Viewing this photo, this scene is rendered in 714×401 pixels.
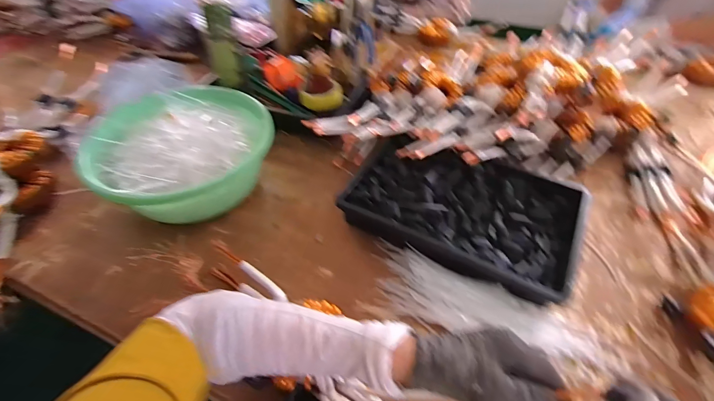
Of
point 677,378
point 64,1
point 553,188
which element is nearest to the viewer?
point 677,378

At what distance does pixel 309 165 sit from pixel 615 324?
59.1 cm

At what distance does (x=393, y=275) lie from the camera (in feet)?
1.809

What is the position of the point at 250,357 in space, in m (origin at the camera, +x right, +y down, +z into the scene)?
(-0.093, 0.138, 0.306)

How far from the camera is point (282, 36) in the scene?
1.022 m

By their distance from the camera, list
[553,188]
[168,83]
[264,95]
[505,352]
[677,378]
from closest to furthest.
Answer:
[505,352] → [677,378] → [553,188] → [168,83] → [264,95]

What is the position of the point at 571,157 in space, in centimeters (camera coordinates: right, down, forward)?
(42.3, -8.5, 69.0)

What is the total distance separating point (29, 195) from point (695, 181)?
123.7cm

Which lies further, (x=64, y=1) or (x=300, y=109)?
(x=64, y=1)

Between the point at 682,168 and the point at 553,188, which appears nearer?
the point at 553,188

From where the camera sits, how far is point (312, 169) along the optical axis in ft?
2.440

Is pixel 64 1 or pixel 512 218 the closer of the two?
pixel 512 218

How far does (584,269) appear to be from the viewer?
55.6 centimetres

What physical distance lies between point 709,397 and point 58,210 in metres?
1.033

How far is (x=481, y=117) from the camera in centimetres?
67.8

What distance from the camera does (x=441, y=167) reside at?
0.648 m

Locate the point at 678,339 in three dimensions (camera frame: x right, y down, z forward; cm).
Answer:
(44.3, 19.3, 48.3)

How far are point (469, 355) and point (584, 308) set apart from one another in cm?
33.7

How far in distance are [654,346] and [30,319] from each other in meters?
0.945

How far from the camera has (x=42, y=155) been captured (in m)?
0.671

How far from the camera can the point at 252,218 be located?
0.610 meters

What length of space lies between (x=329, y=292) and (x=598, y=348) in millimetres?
384

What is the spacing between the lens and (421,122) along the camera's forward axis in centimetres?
65.4
